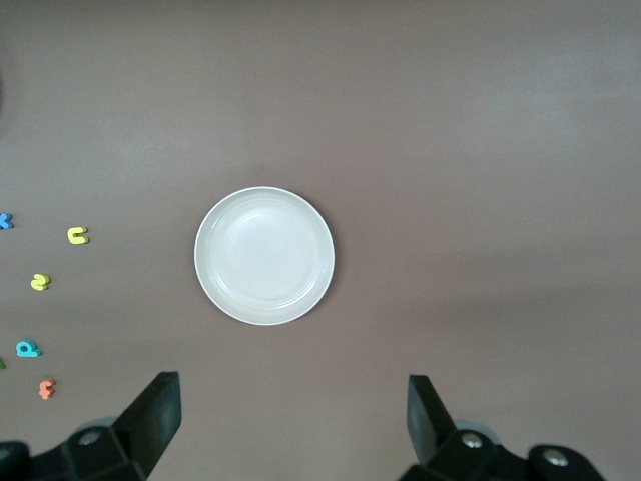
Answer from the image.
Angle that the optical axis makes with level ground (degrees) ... 82°
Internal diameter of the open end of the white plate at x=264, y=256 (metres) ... 0.187 m
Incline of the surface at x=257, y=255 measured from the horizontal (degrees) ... 1°
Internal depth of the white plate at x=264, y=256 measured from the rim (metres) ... 0.016 m
